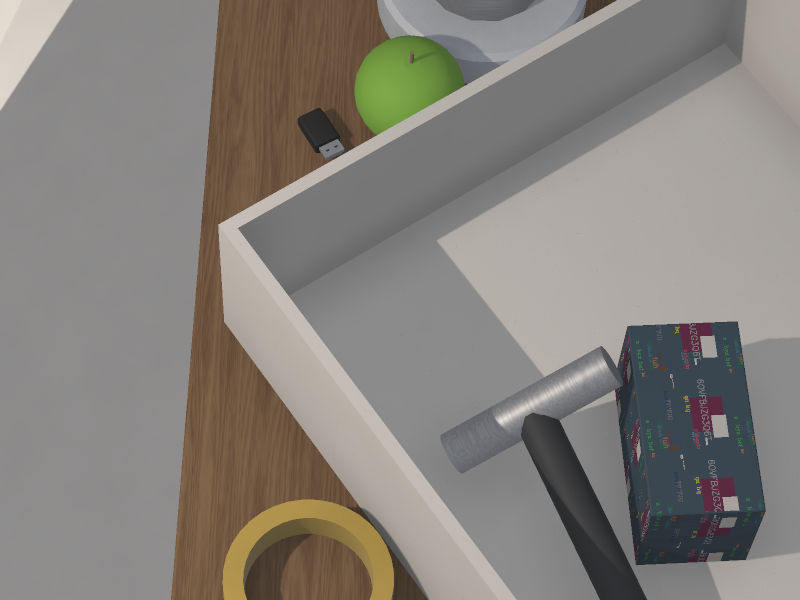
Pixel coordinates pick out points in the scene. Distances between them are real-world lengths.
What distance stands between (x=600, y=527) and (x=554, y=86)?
291mm

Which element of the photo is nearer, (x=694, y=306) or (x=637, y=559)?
(x=637, y=559)

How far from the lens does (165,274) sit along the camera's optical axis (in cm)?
235.6

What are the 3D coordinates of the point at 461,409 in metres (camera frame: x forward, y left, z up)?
(1.495, -0.038, -0.067)

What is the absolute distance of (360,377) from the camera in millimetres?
1503

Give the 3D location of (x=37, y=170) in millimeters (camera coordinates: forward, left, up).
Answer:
(2408, 358, 128)

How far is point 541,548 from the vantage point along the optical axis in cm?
145.2

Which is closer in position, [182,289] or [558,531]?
[558,531]

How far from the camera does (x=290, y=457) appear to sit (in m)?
1.479

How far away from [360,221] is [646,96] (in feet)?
0.754

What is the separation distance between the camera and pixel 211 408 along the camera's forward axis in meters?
1.493

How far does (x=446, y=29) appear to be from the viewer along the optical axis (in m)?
1.591

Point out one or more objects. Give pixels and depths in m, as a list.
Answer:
- box (688,443): 1.407 m
- hammer (556,461): 1.418 m

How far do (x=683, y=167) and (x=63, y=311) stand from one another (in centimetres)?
91.0

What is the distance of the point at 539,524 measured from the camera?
146.0 cm

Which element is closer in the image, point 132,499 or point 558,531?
point 558,531

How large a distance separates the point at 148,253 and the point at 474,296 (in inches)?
34.82

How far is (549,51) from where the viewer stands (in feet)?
4.864
